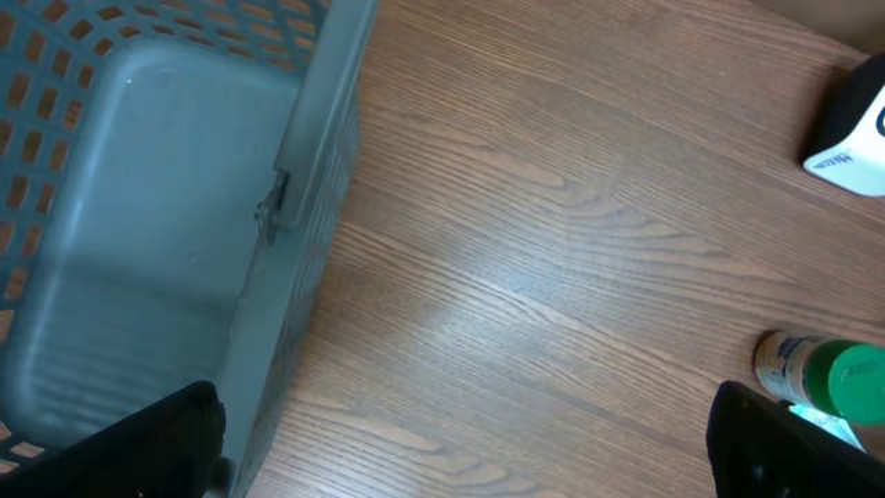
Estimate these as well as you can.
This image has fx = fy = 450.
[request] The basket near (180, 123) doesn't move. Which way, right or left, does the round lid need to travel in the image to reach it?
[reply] left
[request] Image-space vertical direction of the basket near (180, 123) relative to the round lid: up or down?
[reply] up
